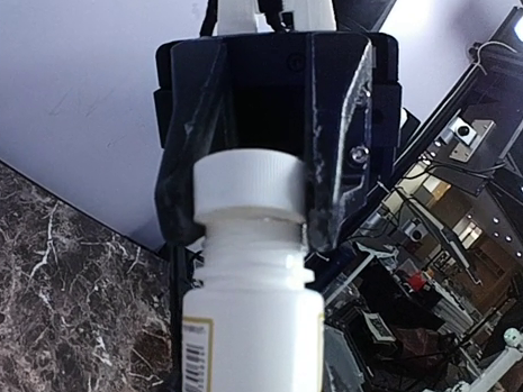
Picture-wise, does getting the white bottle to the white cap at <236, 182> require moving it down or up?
up
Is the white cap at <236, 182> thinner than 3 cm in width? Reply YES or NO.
YES
